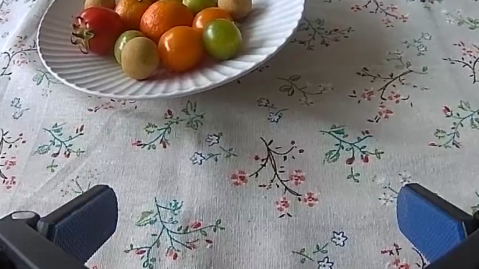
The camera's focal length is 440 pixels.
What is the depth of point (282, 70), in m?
0.33
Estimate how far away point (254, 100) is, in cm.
30.3
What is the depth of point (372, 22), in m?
0.37
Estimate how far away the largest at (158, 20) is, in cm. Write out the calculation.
Real size: about 3.7 cm
Endpoints: (141, 30), (185, 6)
Size in pixels = sqrt((185 - 141)^2 + (30 - 6)^2) = 50 px
Distance from the camera = focal length * real size / size in pixels = 440 * 3.7 / 50 = 32.6 cm
